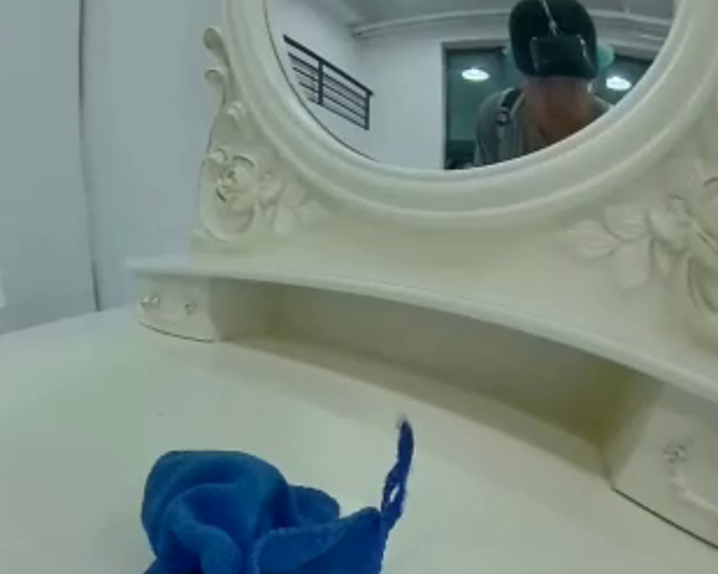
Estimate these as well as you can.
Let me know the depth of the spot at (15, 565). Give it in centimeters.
Around 6.4 cm.
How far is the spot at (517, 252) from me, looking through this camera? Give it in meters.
Around 0.334 m.
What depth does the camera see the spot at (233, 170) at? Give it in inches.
Around 18.1 in.
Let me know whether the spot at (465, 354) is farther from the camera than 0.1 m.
Yes.
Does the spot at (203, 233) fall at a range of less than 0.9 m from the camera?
Yes.
